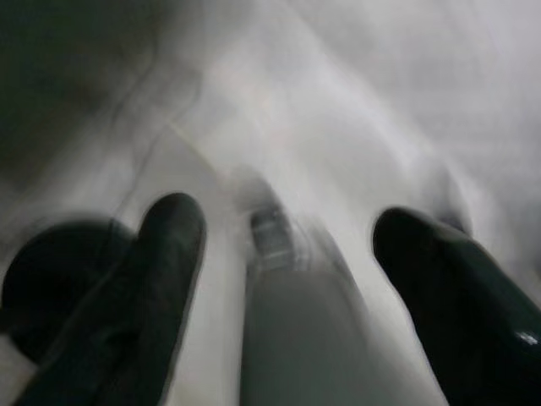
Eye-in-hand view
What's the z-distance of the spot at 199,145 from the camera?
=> 61 centimetres
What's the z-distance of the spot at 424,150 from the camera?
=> 61 centimetres
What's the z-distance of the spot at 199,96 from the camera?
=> 61 centimetres
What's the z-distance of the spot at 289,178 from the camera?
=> 60 centimetres
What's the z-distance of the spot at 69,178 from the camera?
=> 79 centimetres
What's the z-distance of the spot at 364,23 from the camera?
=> 58 centimetres
